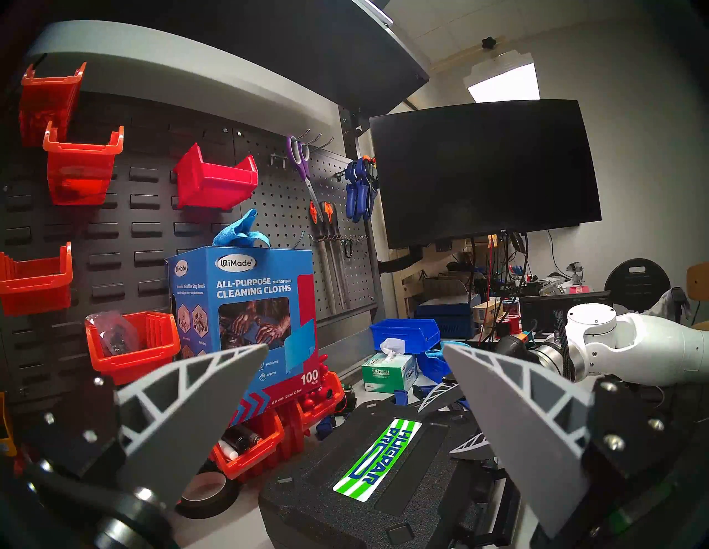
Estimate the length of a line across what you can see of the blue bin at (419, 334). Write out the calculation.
True size ≈ 20.1 cm
Edge pixels: (372, 336), (440, 336)
Apparent size = 440 - 372 = 68 px
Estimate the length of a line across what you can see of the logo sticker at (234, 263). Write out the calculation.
True size ≈ 5.4 cm
Edge pixels: (215, 263), (256, 263)
Apparent size = 256 - 215 = 41 px
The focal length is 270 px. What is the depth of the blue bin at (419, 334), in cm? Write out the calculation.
Depth = focal length × true size / apparent size = 270 × 20.1 / 68 = 79.8 cm
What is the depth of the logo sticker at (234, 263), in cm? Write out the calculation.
Depth = focal length × true size / apparent size = 270 × 5.4 / 41 = 35.6 cm
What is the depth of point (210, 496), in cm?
35.3
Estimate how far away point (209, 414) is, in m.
0.07
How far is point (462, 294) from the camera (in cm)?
125.3
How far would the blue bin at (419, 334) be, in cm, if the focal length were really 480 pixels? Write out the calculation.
Depth = focal length × true size / apparent size = 480 × 20.1 / 68 = 141.9 cm
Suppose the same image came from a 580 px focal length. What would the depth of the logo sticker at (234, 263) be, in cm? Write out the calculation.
Depth = focal length × true size / apparent size = 580 × 5.4 / 41 = 76.4 cm
